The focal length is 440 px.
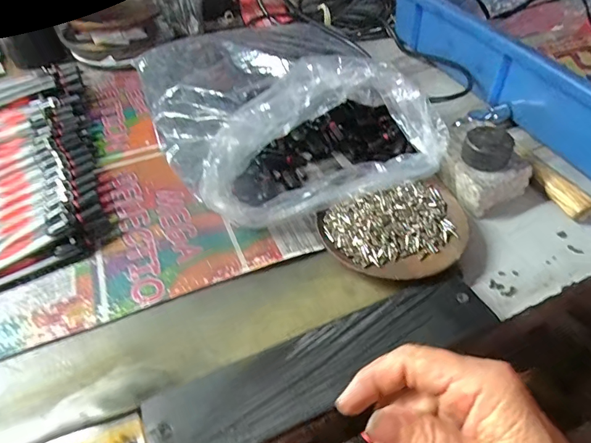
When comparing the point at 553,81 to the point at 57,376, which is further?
the point at 553,81

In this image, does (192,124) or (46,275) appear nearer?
(46,275)

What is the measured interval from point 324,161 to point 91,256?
8.74 inches

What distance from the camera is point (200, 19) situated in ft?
2.00

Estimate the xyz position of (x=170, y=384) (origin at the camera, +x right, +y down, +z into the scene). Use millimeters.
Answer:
(-78, 101, 272)

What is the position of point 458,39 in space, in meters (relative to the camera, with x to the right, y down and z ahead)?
(0.178, -0.198, 0.477)

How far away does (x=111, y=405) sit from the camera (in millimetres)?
263

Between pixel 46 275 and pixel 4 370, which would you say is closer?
pixel 4 370

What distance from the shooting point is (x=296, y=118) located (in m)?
0.40

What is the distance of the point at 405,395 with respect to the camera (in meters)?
0.23

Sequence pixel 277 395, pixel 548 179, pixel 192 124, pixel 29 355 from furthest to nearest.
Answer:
1. pixel 192 124
2. pixel 548 179
3. pixel 29 355
4. pixel 277 395

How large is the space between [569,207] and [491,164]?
0.235ft

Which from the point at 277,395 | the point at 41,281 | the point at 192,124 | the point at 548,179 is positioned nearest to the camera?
the point at 277,395

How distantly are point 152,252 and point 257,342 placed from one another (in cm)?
12.0

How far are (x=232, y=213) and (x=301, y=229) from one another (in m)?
0.06

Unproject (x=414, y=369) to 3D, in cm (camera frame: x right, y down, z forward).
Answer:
(5.8, 7.3, 21.5)

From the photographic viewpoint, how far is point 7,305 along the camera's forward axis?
1.043 feet

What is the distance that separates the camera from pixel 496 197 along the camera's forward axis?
373mm

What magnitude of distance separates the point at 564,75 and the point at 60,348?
44.3cm

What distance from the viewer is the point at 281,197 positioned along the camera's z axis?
347 mm

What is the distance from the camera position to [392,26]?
59.5 cm

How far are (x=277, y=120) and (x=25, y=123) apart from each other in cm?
26.7

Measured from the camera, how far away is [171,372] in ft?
0.91
